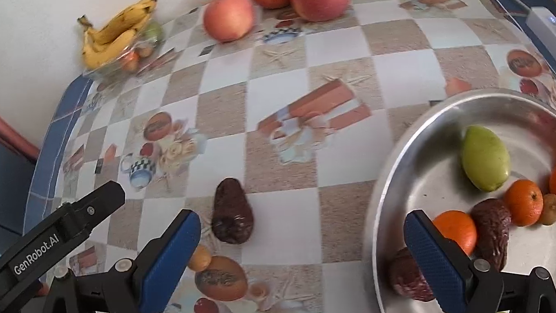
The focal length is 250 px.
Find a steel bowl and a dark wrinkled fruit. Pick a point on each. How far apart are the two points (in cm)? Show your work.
Steel bowl: at (420, 122), depth ≈ 16.8 cm
Dark wrinkled fruit: at (232, 212), depth ≈ 17.6 cm
Difference in the image plane ≈ 15.3 cm
Depth difference = 17.6 - 16.8 = 0.8 cm
Total distance = sqrt(difference in the image plane^2 + depth difference^2) = sqrt(15.3^2 + 0.8^2) = 15.3 cm
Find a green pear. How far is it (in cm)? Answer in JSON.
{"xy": [485, 163], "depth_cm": 14.3}
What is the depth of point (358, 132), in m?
0.212
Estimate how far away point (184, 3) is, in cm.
41.2
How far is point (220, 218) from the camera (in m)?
0.174
